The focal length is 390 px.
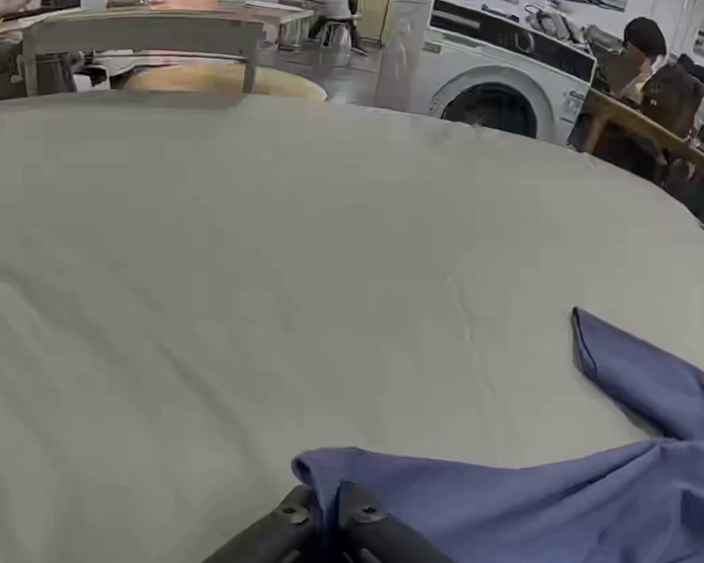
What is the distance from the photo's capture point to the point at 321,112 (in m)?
0.675

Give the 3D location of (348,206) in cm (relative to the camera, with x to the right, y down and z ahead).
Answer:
(-0.3, -7.7, 39.5)

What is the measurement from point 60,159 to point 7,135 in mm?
220

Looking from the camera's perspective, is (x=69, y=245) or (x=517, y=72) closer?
(x=69, y=245)

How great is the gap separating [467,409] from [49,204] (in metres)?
0.416

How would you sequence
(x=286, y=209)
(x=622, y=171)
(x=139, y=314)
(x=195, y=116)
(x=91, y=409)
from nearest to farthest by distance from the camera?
(x=91, y=409) → (x=139, y=314) → (x=286, y=209) → (x=195, y=116) → (x=622, y=171)

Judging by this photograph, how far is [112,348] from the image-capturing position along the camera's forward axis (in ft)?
0.676

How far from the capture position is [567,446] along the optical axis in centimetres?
21.6

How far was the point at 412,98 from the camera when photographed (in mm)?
1076

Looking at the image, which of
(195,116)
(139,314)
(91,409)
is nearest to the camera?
(91,409)

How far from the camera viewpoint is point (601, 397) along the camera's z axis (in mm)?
255

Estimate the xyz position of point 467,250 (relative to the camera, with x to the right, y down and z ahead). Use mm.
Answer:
(114, -32, 375)

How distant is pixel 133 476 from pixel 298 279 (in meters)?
0.180

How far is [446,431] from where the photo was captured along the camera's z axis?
0.213 meters

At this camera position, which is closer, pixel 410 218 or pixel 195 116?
pixel 410 218

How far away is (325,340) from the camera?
249 mm

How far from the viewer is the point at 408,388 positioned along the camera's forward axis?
23.3cm

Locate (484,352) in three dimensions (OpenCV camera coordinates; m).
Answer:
(0.097, 0.050, 0.269)

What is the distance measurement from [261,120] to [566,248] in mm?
484

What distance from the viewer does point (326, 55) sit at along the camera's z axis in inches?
189.14

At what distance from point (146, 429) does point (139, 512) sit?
47 millimetres

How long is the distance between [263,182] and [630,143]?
6.970 ft

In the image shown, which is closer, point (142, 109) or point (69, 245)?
point (69, 245)
